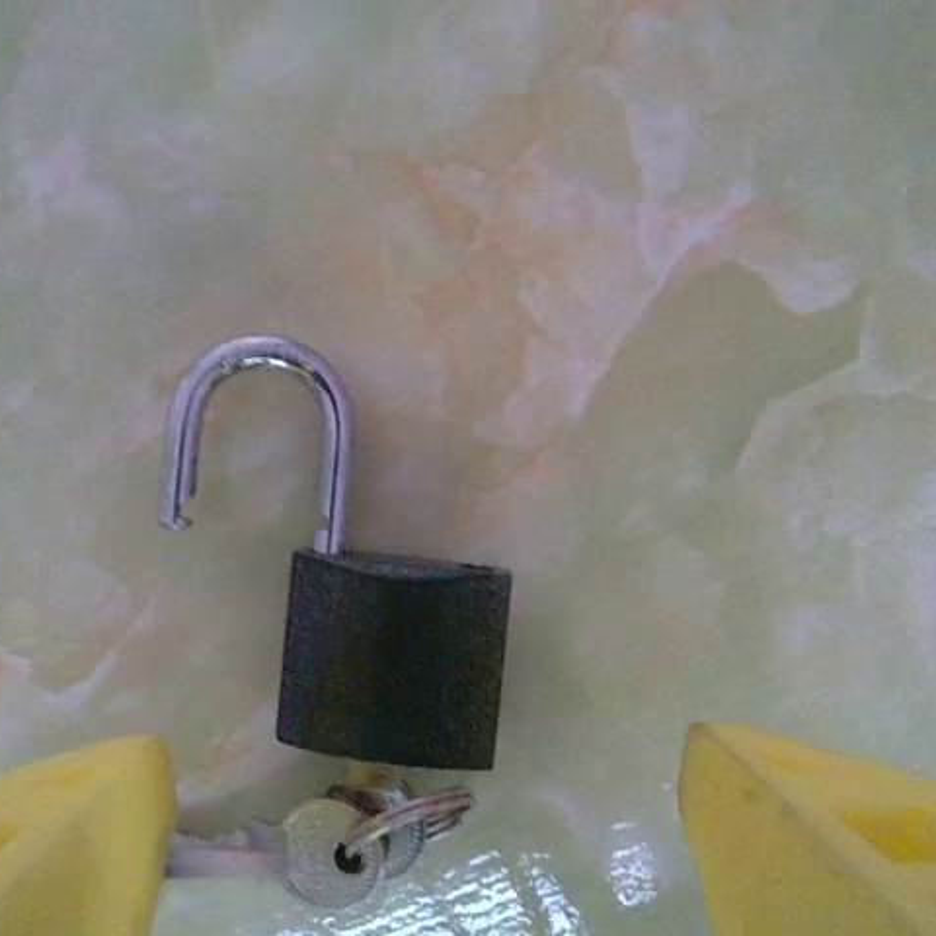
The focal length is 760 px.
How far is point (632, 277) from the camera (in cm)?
11.9
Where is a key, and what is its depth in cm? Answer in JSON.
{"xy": [332, 876], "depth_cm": 10.9}
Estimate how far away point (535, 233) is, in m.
0.119
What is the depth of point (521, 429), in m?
0.119
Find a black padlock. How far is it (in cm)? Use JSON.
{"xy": [396, 638], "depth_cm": 10.5}
